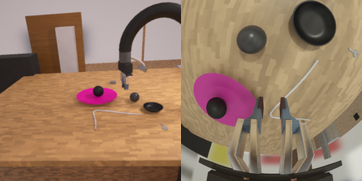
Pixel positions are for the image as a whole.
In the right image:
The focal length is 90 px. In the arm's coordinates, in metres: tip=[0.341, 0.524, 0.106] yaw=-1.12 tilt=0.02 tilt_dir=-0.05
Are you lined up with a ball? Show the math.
Ball: at (251, 39)
Where the gripper would land: (272, 70)
Offset right in the image ~ -0.032 m
Offset up in the image ~ 0.078 m
Image right, in the arm's axes = (cos(yaw), sin(yaw)) = (cos(-1.12), sin(-1.12)) = (0.436, -0.900)
Image up, in the arm's axes = (-sin(yaw), cos(yaw)) = (0.900, 0.436)
Move = offset right * image right + offset up * image up = -0.032 * (0.436, -0.900) + 0.078 * (0.900, 0.436) = (0.056, 0.063) m
Goal = tip + move = (0.341, 0.524) + (0.056, 0.063) = (0.397, 0.587) m
Distance to move = sqrt(0.056**2 + 0.063**2) = 0.084 m
Lined up (within 0.02 m)? 0.084 >= 0.02, so no
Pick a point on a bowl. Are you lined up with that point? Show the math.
Bowl: at (313, 23)
Where the gripper would land: (272, 70)
Offset right in the image ~ 0.088 m
Offset up in the image ~ 0.122 m
Image right, in the arm's axes = (cos(yaw), sin(yaw)) = (cos(-1.12), sin(-1.12)) = (0.436, -0.900)
Image up, in the arm's axes = (-sin(yaw), cos(yaw)) = (0.900, 0.436)
Move = offset right * image right + offset up * image up = 0.088 * (0.436, -0.900) + 0.122 * (0.900, 0.436) = (0.148, -0.026) m
Goal = tip + move = (0.341, 0.524) + (0.148, -0.026) = (0.489, 0.498) m
Distance to move = sqrt(0.148**2 + (-0.026)**2) = 0.150 m
Lined up (within 0.02 m)? 0.150 >= 0.02, so no
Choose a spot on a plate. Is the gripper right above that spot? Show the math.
Plate: at (227, 92)
Where the gripper would land: (272, 70)
Offset right in the image ~ -0.135 m
Offset up in the image ~ -0.069 m
Image right, in the arm's axes = (cos(yaw), sin(yaw)) = (cos(-1.12), sin(-1.12)) = (0.436, -0.900)
Image up, in the arm's axes = (-sin(yaw), cos(yaw)) = (0.900, 0.436)
Move = offset right * image right + offset up * image up = -0.135 * (0.436, -0.900) + (-0.069) * (0.900, 0.436) = (-0.121, 0.091) m
Goal = tip + move = (0.341, 0.524) + (-0.121, 0.091) = (0.220, 0.615) m
Distance to move = sqrt((-0.121)**2 + 0.091**2) = 0.151 m
Lined up (within 0.02 m)? 0.151 >= 0.02, so no
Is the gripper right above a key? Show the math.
Key: at (354, 52)
Where the gripper would land: (272, 70)
Offset right in the image ~ 0.240 m
Offset up in the image ~ 0.084 m
Image right, in the arm's axes = (cos(yaw), sin(yaw)) = (cos(-1.12), sin(-1.12)) = (0.436, -0.900)
Image up, in the arm's axes = (-sin(yaw), cos(yaw)) = (0.900, 0.436)
Move = offset right * image right + offset up * image up = 0.240 * (0.436, -0.900) + 0.084 * (0.900, 0.436) = (0.180, -0.179) m
Goal = tip + move = (0.341, 0.524) + (0.180, -0.179) = (0.521, 0.345) m
Distance to move = sqrt(0.180**2 + (-0.179)**2) = 0.254 m
Lined up (within 0.02 m)? 0.254 >= 0.02, so no
